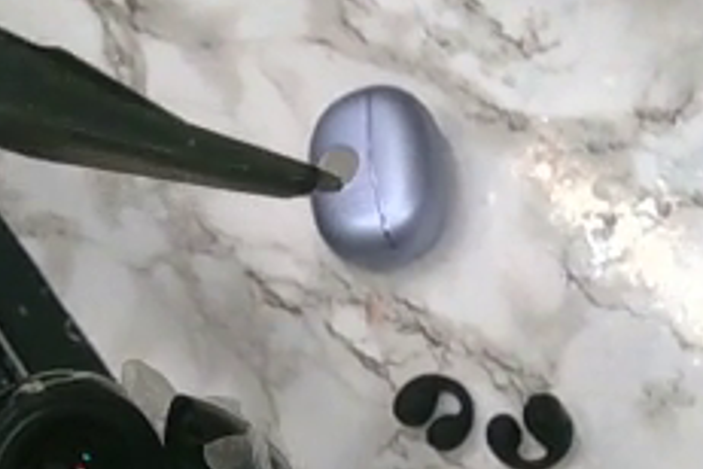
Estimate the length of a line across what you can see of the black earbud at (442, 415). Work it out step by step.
Physical size ≈ 2.6 cm
Opposite edges: (409, 382), (465, 438)
Size in pixels = sqrt((465 - 409)^2 + (438 - 382)^2) = 79 px
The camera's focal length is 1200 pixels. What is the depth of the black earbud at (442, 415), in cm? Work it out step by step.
Depth = focal length * physical size / size in pixels = 1200 * 2.6 / 79 = 39.5 cm
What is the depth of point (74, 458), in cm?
14.5
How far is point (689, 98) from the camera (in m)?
0.383
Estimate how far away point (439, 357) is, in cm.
40.0
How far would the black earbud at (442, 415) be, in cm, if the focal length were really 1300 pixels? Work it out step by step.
Depth = focal length * physical size / size in pixels = 1300 * 2.6 / 79 = 42.8 cm
